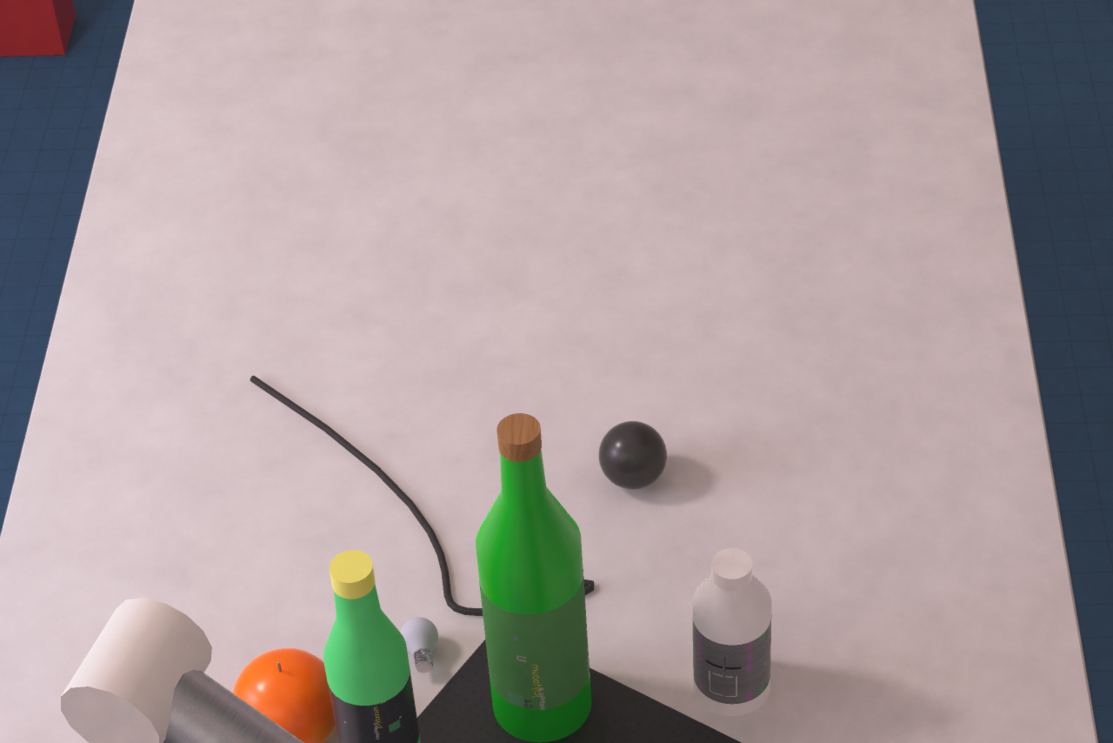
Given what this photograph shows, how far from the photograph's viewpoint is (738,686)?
6.023ft

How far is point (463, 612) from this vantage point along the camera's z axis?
194.2cm

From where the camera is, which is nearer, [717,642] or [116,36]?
[717,642]

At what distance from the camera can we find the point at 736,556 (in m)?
1.79

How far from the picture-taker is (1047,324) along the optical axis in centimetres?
320.5

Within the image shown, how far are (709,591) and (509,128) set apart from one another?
2.400 ft

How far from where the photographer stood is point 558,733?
6.062 feet

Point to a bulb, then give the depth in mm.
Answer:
[420,641], 1896 mm

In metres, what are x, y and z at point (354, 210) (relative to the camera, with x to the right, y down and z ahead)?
(-0.191, -0.152, 2.310)

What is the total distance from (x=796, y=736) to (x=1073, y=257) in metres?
1.60

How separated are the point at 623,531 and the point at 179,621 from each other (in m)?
0.79

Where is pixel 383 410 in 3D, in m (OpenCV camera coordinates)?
(-0.150, 0.034, 2.116)

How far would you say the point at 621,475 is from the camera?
2.00 m

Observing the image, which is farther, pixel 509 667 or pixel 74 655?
pixel 74 655

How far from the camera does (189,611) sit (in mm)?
1963

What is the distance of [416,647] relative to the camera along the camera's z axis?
1.90m

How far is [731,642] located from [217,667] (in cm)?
41.5

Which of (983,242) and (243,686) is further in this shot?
(983,242)
